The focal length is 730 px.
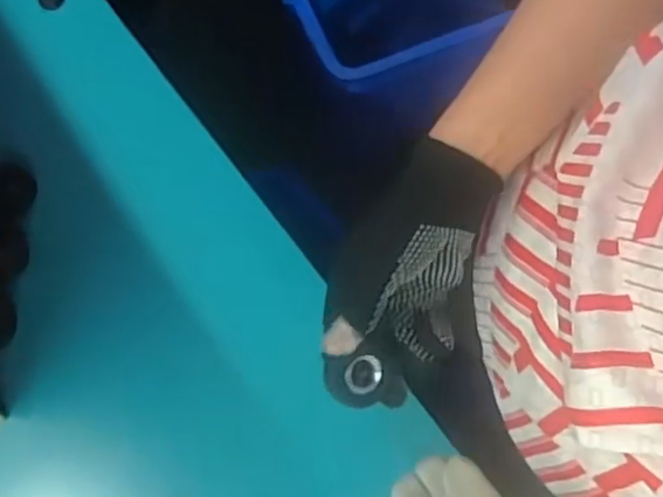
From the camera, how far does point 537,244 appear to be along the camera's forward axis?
38.0 cm

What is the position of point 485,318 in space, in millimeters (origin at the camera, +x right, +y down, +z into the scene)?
(90, 41, 423)

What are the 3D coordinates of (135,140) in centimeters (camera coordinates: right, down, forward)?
(-15.4, -8.4, 56.7)

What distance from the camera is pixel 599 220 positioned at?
1.059 feet

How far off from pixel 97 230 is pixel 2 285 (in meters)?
0.080

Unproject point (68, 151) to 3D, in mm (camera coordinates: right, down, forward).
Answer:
(-206, -76, 564)

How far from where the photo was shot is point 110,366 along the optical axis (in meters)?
0.546

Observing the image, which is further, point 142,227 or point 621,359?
point 142,227

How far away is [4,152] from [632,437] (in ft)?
1.595

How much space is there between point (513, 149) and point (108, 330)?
33.4 cm

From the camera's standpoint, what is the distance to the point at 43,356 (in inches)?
21.30

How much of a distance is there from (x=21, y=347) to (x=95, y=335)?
0.177 ft

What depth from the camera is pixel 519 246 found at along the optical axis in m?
0.394

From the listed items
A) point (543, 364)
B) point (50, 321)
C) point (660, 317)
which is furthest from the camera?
point (50, 321)

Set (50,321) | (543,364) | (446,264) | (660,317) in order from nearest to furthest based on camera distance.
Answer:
(660,317)
(543,364)
(446,264)
(50,321)

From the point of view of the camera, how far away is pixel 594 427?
1.026ft

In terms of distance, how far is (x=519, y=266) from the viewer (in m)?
0.389

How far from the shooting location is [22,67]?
591 millimetres

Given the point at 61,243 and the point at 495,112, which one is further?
the point at 61,243

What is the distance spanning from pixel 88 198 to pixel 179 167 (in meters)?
0.074

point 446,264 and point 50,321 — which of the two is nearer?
point 446,264

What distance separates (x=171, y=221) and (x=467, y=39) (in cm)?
64.2

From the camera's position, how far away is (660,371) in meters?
0.313
